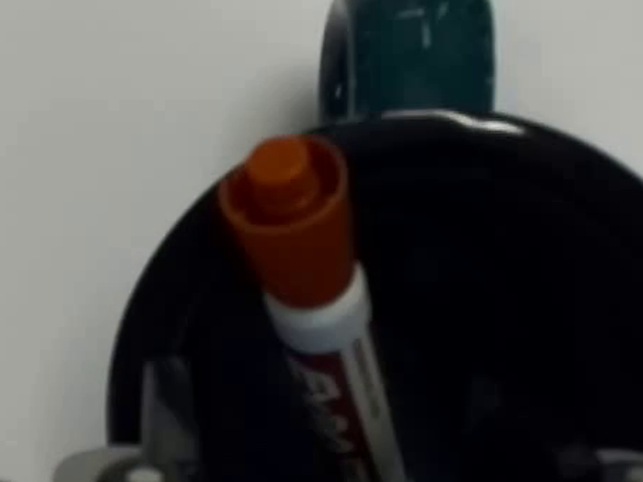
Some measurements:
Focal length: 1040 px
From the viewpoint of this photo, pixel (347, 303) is 16 centimetres away.
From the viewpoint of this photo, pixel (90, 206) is 26 centimetres away.
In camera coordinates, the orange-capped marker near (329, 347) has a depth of 17 centimetres.
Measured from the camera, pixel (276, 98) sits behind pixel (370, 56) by 7 centimetres.
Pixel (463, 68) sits 19 centimetres from the camera.
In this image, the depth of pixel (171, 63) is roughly 26 centimetres.
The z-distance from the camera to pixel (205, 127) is 26 centimetres.
